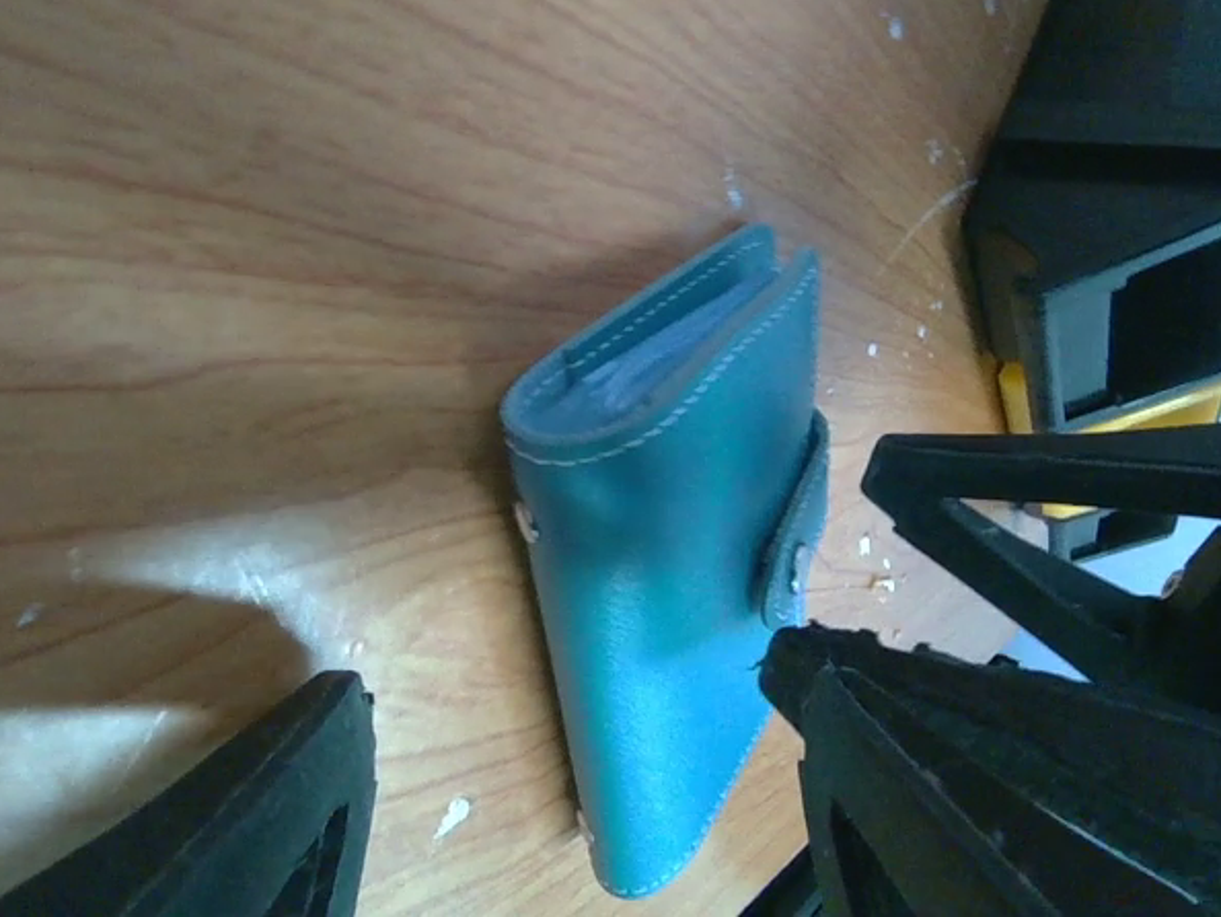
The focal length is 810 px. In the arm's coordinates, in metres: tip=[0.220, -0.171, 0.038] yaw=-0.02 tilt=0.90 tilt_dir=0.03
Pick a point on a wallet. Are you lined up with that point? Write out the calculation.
Wallet: at (669, 432)
Where the gripper would land, going straight down: (431, 632)
Gap right in the image ≈ 0.021 m
Gap up in the image ≈ 0.028 m
Image right, in the arm's axes = (cos(yaw), sin(yaw)) = (cos(-0.02), sin(-0.02)) = (1.000, -0.020)
Image up, in the arm's axes = (-sin(yaw), cos(yaw)) = (0.020, 1.000)
Move = gap right × image right + gap up × image up = 0.021 × (1.000, -0.020) + 0.028 × (0.020, 1.000) = (0.022, 0.028) m
Target = tip + move = (0.220, -0.171) + (0.022, 0.028) = (0.242, -0.143) m
Distance to move = √(0.022² + 0.028²) = 0.036 m
Lined up (within 0.02 m)? 0.036 ≥ 0.02, so no
